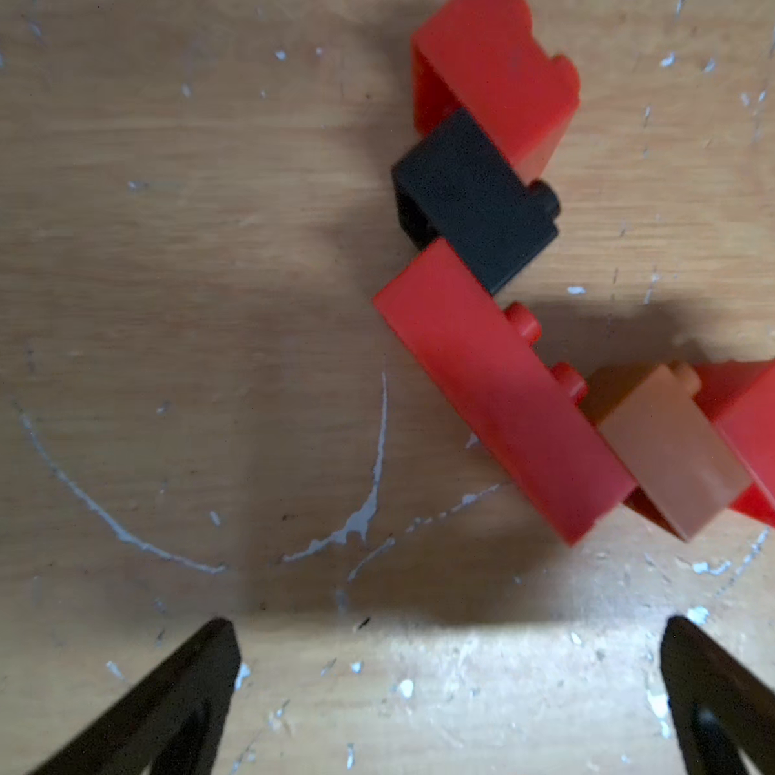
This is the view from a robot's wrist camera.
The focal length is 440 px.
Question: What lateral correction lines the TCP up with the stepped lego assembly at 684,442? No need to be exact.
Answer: 51 mm right.

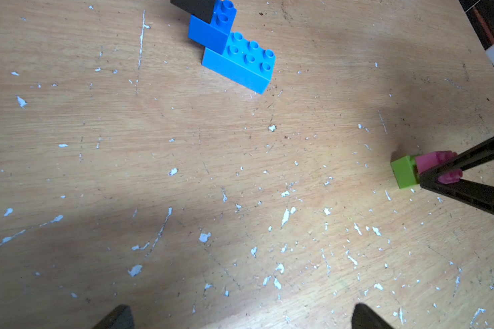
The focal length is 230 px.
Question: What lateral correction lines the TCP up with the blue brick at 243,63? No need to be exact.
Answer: 7 mm right.

